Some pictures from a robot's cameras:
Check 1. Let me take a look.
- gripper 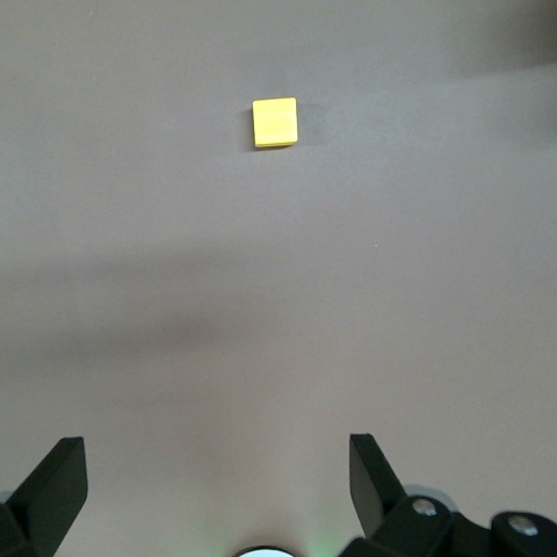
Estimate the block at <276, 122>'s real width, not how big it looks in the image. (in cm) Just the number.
5.2
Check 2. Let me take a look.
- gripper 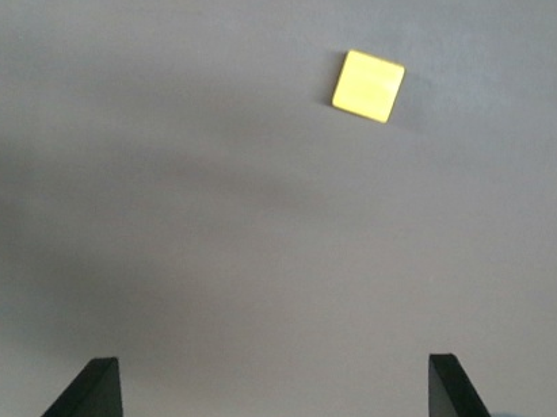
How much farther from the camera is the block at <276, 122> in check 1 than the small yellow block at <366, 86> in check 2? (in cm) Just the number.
7.7
